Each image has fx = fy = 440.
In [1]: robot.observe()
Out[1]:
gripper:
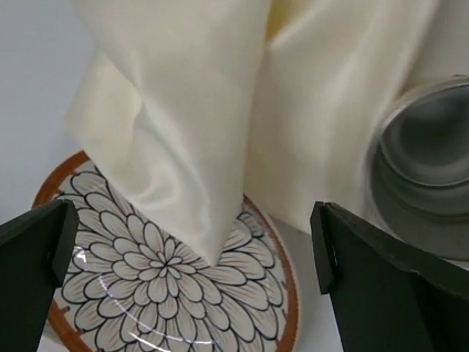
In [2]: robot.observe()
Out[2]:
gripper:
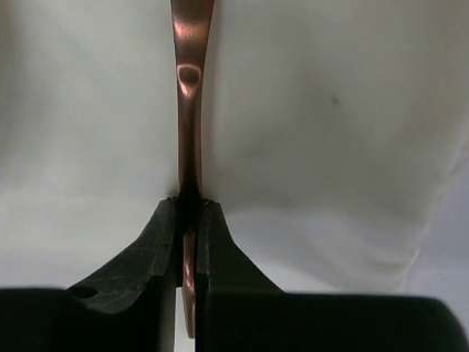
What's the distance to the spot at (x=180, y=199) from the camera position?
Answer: 146 mm
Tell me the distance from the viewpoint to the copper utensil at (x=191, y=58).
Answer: 114 mm
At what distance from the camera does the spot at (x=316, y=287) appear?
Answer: 175 mm
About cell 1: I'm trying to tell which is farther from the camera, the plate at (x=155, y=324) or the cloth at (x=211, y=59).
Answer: the plate
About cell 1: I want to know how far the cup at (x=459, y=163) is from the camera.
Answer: 241 mm
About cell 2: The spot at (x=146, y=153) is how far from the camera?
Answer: 137 mm
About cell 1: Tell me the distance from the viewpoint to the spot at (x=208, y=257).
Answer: 238 mm
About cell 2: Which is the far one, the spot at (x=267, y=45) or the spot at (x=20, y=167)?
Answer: the spot at (x=20, y=167)
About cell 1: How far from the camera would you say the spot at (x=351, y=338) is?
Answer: 121 mm
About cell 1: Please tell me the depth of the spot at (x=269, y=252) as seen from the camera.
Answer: 282 mm
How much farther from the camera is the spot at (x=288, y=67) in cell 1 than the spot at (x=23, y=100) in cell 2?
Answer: 130 mm
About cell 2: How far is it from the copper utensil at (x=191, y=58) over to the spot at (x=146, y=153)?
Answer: 37 mm
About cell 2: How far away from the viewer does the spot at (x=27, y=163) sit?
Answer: 142 mm
